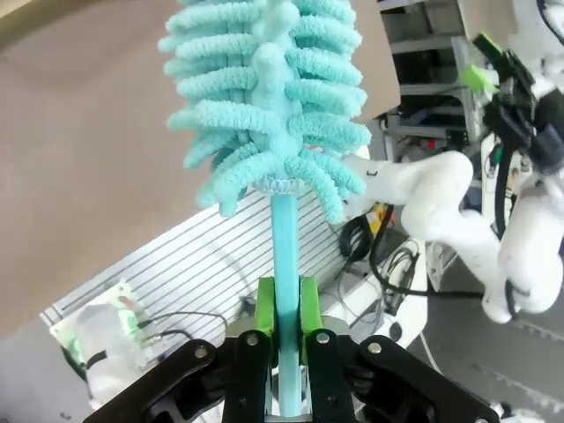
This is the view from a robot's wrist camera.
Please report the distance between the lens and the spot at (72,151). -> The camera is 447 millimeters from the spot at (72,151).
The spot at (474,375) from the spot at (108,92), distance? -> About 2925 millimeters apart.
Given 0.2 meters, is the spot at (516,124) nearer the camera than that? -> no
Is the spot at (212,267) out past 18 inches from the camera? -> yes
